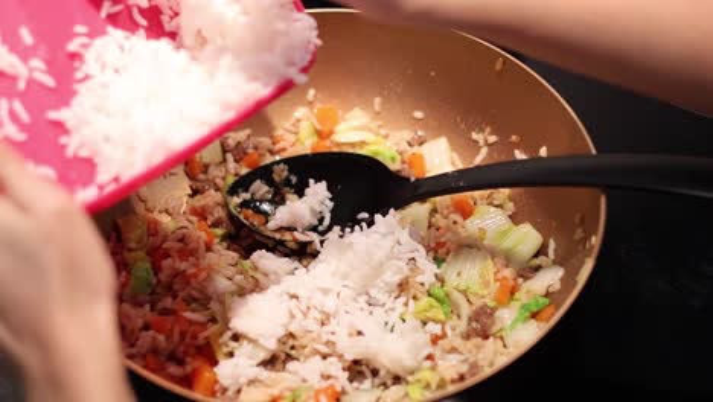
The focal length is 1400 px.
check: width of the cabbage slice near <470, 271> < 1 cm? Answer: No
